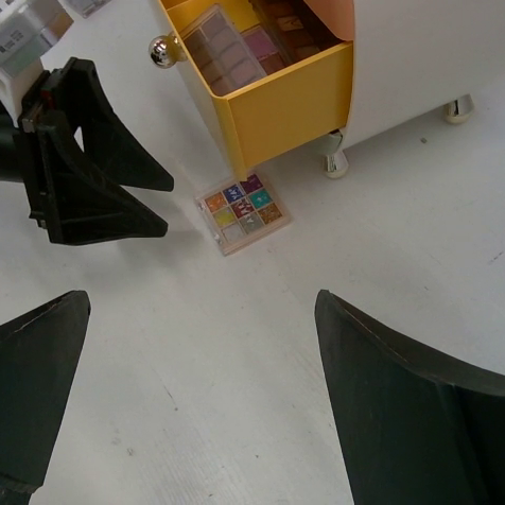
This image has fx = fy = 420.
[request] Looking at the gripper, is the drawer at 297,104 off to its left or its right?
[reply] right
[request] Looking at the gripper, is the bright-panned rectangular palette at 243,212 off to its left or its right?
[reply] right
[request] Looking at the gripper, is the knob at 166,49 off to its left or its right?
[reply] left
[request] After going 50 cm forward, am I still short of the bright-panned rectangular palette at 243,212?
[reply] no
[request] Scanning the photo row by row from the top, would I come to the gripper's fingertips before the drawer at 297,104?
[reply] no
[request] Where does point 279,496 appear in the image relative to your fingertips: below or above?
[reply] below
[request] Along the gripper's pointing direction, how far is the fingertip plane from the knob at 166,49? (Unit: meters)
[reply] roughly 0.228 m
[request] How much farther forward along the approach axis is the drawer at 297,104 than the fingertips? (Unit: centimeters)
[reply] roughly 15.2 cm
